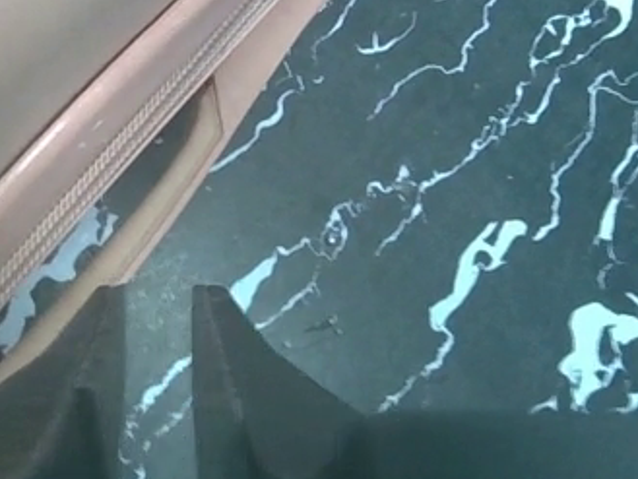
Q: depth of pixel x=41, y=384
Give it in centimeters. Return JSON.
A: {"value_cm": 9.3}
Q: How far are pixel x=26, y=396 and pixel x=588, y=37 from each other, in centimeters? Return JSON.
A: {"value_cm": 30.0}
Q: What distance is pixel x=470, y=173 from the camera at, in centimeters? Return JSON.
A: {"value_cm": 32.0}
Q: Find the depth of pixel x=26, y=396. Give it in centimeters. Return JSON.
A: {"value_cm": 8.9}
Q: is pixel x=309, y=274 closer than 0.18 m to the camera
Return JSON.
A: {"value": false}
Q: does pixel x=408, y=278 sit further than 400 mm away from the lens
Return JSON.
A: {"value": false}
